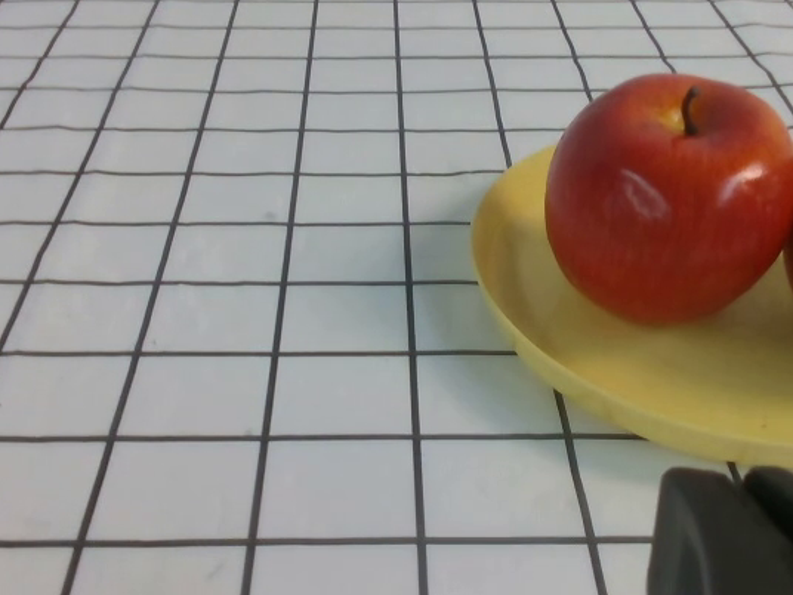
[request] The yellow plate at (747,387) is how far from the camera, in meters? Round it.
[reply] about 0.29 meters
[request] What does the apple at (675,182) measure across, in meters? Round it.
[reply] about 0.08 meters
